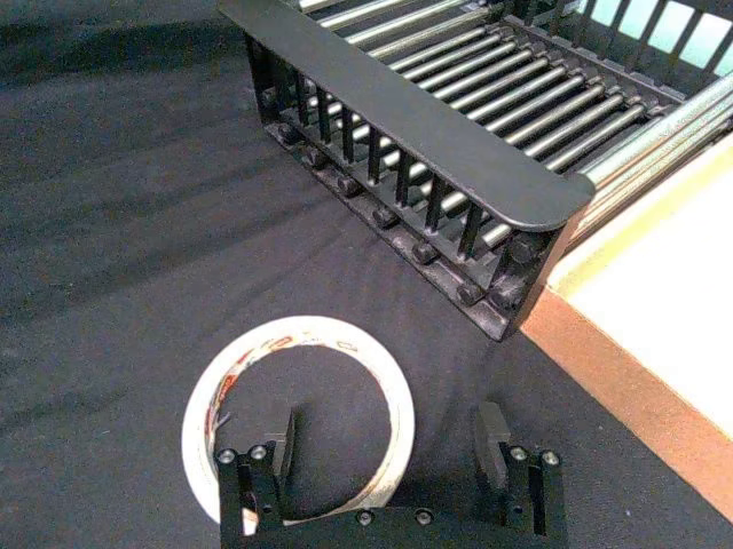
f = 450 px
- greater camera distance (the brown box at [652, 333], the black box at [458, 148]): The brown box
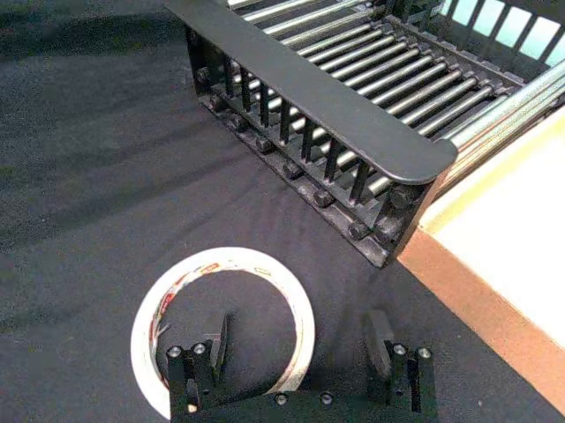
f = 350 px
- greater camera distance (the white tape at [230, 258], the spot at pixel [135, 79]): The spot at pixel [135, 79]
